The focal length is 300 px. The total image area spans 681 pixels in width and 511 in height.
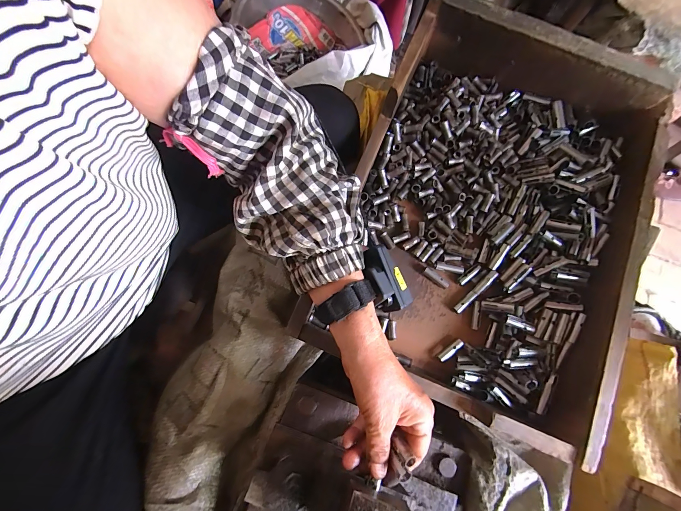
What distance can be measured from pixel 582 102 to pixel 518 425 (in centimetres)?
42.5

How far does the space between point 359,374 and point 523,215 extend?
0.306m

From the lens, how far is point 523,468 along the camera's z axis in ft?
1.084

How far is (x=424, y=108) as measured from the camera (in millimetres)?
412

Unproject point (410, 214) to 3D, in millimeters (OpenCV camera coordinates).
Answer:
(100, -59, 427)

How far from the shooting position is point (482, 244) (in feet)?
1.339

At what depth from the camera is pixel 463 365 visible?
1.214 ft

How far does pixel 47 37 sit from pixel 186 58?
2.63 inches

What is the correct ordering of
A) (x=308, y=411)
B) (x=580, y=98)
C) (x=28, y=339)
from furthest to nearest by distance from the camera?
(x=580, y=98), (x=308, y=411), (x=28, y=339)

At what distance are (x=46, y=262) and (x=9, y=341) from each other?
0.068 meters

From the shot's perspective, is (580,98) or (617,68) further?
(580,98)

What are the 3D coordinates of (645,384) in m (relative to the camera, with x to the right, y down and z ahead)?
(0.424, 0.180, 0.414)

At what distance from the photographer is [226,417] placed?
349 millimetres

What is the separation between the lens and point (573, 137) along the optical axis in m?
0.410

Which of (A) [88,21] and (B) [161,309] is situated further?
(B) [161,309]

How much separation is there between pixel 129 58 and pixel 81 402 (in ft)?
1.174

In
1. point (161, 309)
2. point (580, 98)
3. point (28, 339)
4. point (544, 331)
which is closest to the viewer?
point (28, 339)

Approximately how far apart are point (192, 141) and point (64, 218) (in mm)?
102

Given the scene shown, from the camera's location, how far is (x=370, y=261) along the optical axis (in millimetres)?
309

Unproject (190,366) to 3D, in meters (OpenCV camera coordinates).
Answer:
(-0.194, 0.144, 0.386)

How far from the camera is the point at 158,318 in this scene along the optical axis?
22.62 inches

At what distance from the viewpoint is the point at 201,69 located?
0.656 feet
